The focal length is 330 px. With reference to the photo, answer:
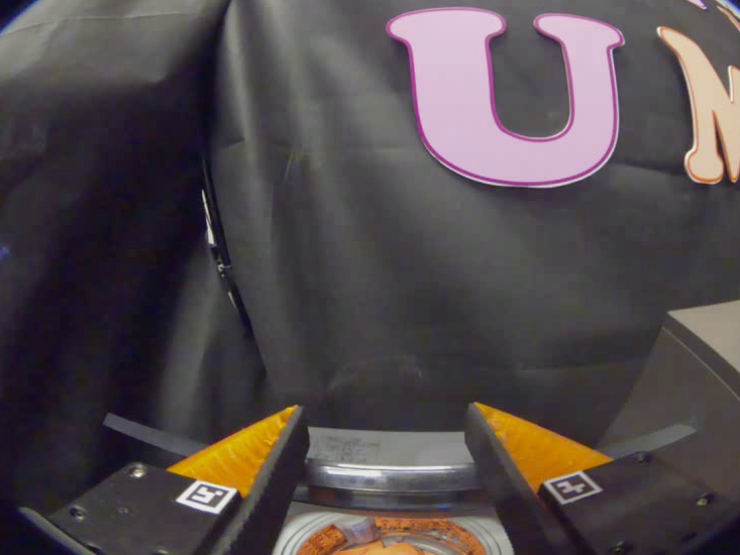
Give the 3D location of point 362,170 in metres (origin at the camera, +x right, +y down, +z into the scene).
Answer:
(-0.008, -0.119, 0.304)

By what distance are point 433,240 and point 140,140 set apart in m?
0.313

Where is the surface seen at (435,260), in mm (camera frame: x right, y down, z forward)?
(65, -19, 326)

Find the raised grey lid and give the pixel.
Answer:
(731, 386)

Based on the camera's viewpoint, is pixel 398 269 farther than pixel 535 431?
Yes

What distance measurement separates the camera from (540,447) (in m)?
0.091

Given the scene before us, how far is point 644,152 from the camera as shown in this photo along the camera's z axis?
0.735 ft

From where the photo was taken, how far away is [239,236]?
0.299 meters

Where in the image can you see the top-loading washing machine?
[383,479]

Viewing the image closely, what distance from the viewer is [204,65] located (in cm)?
23.8

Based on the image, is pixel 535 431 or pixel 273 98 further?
pixel 273 98

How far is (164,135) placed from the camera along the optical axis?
0.250 metres

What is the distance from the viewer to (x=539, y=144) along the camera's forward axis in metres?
0.255

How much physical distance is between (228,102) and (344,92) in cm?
11.5

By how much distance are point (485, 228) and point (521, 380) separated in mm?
218

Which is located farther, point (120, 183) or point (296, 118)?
point (296, 118)

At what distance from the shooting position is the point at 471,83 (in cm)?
24.3

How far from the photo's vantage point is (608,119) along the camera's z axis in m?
0.218

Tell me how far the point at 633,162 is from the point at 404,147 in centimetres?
23.7
